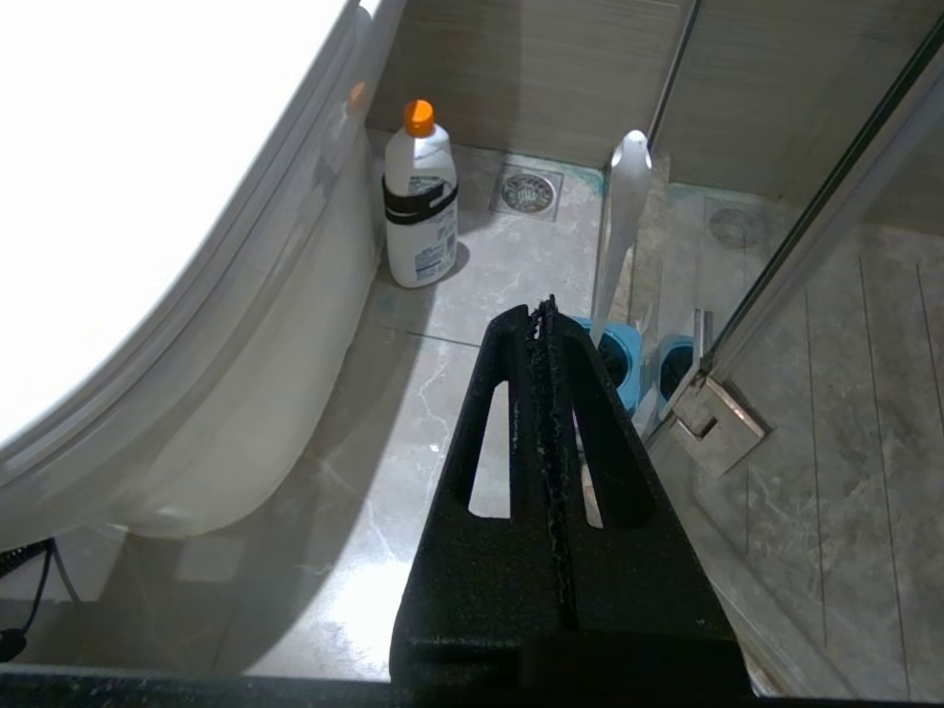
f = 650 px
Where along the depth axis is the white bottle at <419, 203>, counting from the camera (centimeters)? It's about 71.0 centimeters away.
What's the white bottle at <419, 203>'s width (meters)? Maybe 0.085 meters.
